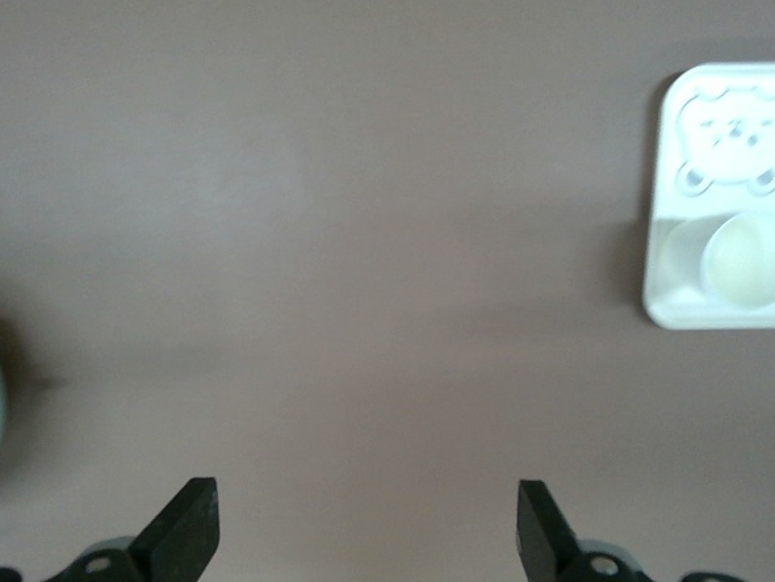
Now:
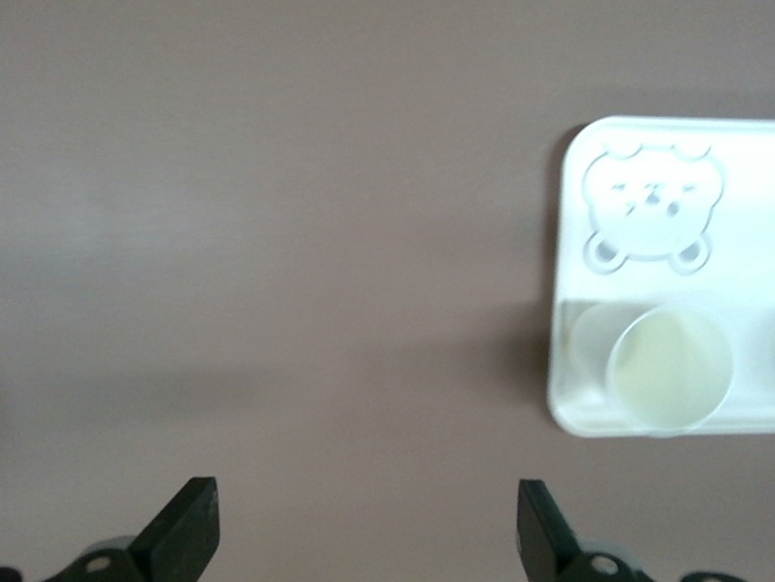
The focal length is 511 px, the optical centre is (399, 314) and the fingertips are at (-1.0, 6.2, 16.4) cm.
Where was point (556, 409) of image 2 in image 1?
[650, 307]
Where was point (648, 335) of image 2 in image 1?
[731, 244]
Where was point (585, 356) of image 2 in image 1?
[676, 264]
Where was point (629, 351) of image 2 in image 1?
[716, 255]
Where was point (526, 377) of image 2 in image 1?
[625, 282]
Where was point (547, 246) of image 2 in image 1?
[645, 174]
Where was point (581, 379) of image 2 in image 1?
[672, 283]
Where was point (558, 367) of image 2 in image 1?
[652, 273]
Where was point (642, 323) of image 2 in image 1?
[724, 236]
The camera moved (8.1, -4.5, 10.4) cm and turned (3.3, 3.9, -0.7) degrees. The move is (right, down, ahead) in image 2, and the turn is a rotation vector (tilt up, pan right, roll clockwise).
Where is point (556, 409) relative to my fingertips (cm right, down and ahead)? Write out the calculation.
In image 1: (650, 307)
Lens distortion: small
Corrected for the turn = (650, 307) rotated by (-3.3, -3.9, 0.7) degrees = (608, 339)
Disparity in y = 339 - 409 = -70 px
Pixels from centre = 339 - 314 = 25 px
Depth = (focal length * move down - pixels from centre * move ahead) / disparity = (511 * (-4.5) - 25 * 10.4) / (-70) = (-2299.5 - 260) / (-70) = -2559.5 / (-70) = 36.6 cm
Right of the camera = (x - centre x) * depth / focal length = (556 - 399) * 36.6 / 511 = 11.2 cm
Down from the camera = (y - centre y) * depth / focal length = (409 - 314) * 36.6 / 511 = 6.8 cm
Offset = (right, down, depth) - fingertips = (11.2, 6.8, 36.6) - (-1.0, 6.2, 16.4) = (12.2, 0.6, 20.2) cm
If I closed now, would that point be between the fingertips? no
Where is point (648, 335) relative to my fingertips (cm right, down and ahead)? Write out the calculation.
In image 1: (731, 244)
Lens distortion: small
Corrected for the turn = (731, 244) rotated by (-3.3, -3.9, 0.7) degrees = (682, 280)
Disparity in y = 280 - 335 = -55 px
Pixels from centre = 280 - 314 = -34 px
Depth = (focal length * move down - pixels from centre * move ahead) / disparity = (511 * (-4.5) - (-34) * 10.4) / (-55) = (-2299.5 - (-353.6)) / (-55) = -1945.9 / (-55) = 35.4 cm
Right of the camera = (x - centre x) * depth / focal length = (648 - 399) * 35.4 / 511 = 17.2 cm
Down from the camera = (y - centre y) * depth / focal length = (335 - 314) * 35.4 / 511 = 1.5 cm
Offset = (right, down, depth) - fingertips = (17.2, 1.5, 35.4) - (-1.0, 6.2, 16.4) = (18.2, -4.7, 19.0) cm
If I closed now, would that point be between the fingertips? no
